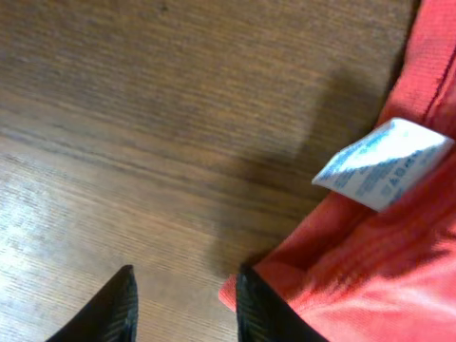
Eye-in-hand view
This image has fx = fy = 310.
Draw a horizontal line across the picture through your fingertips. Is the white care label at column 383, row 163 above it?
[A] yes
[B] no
[A]
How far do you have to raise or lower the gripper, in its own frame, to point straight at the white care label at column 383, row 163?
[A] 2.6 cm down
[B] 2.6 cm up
[B]
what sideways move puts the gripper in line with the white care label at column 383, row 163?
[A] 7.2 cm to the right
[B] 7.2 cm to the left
[A]
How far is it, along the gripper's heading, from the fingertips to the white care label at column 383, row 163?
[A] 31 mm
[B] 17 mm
[A]
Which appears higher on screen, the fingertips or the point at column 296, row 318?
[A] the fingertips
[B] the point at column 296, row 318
[A]
